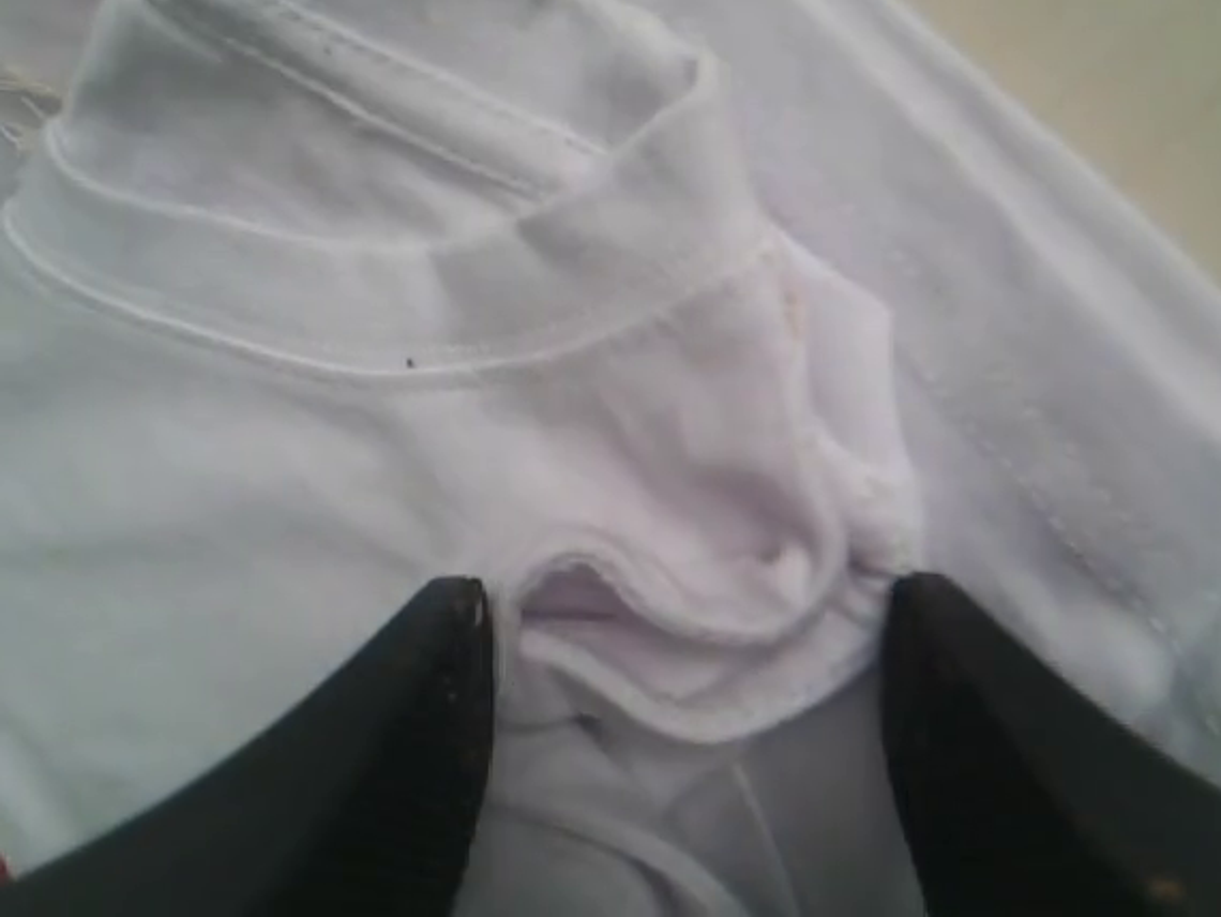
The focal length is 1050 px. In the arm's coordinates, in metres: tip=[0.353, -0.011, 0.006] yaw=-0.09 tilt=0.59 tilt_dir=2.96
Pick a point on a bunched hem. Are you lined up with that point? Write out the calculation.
Bunched hem: at (707, 607)
Where the gripper would land: (696, 660)
Offset right in the picture ~ 0.000 m
Offset up in the picture ~ 0.007 m
Picture right, in the arm's axes = (cos(yaw), sin(yaw)) = (cos(-0.09), sin(-0.09)) = (0.996, -0.090)
Picture up, in the arm's axes = (-sin(yaw), cos(yaw)) = (0.090, 0.996)
Move = offset right * picture right + offset up * picture up = 0.000 * (0.996, -0.090) + 0.007 * (0.090, 0.996) = (0.001, 0.007) m
Goal = tip + move = (0.353, -0.011) + (0.001, 0.007) = (0.354, -0.004) m
Length of the move = sqrt(0.001**2 + 0.007**2) = 0.007 m
Lined up (within 0.02 m)? 0.007 < 0.02, so yes
